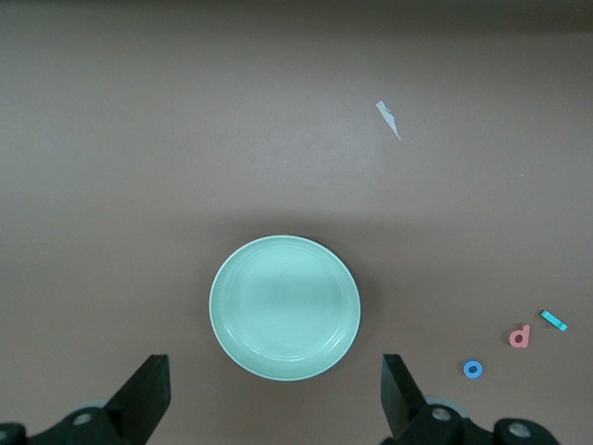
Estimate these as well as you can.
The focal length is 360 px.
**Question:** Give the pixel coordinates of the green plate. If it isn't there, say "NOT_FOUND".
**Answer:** (285, 305)

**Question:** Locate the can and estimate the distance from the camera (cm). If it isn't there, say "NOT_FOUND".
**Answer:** NOT_FOUND

